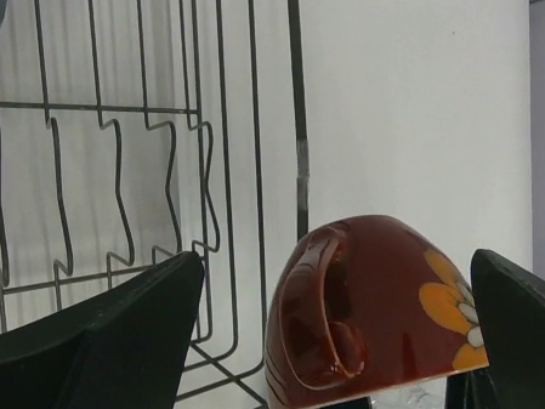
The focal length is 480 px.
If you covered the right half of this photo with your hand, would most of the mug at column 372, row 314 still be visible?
No

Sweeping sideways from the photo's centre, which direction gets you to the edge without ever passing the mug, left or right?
Left

